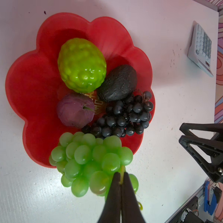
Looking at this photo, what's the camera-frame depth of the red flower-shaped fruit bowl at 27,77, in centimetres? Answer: 16.7 cm, roughly.
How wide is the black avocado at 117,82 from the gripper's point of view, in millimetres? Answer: About 53 mm, judging by the image.
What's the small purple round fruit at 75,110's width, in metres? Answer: About 0.060 m, judging by the image.
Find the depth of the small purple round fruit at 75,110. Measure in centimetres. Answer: About 19.2 cm from the camera.
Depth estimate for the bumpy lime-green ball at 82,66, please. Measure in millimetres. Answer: It's about 173 mm away.
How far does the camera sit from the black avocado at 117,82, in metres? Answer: Approximately 0.227 m.
